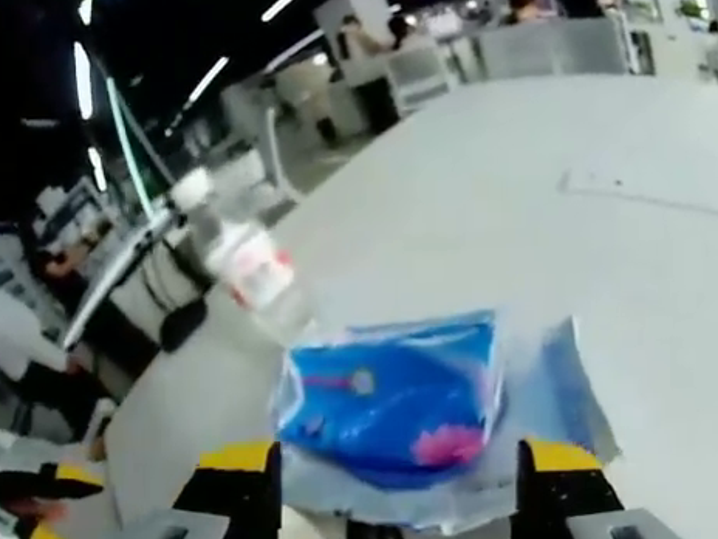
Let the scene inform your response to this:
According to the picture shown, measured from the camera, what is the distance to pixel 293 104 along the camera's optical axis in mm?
3945

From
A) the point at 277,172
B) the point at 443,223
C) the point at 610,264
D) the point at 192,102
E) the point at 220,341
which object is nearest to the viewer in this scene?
the point at 610,264

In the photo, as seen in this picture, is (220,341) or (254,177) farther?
(254,177)

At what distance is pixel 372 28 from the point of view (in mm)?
2593

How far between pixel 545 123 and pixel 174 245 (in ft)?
4.902

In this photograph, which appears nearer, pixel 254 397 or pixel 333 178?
pixel 254 397

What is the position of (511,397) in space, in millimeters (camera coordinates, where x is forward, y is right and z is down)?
(151, 80, 67)

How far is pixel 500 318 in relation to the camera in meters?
0.211

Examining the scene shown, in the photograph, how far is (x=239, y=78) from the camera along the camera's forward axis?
3841mm

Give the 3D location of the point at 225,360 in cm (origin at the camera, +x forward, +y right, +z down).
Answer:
(33.2, -15.0, 9.7)

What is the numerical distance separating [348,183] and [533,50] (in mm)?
686

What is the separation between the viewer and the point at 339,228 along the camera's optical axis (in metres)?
0.431

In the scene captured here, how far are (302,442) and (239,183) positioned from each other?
1.777 m

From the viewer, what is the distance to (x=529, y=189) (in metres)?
0.308

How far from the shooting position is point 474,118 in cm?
56.3

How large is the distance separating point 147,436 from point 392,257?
359 mm

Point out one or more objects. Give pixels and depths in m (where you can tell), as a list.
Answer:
- blue packet (396, 398): 0.165 m
- water bottle (242, 259)

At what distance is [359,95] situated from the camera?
3168 mm
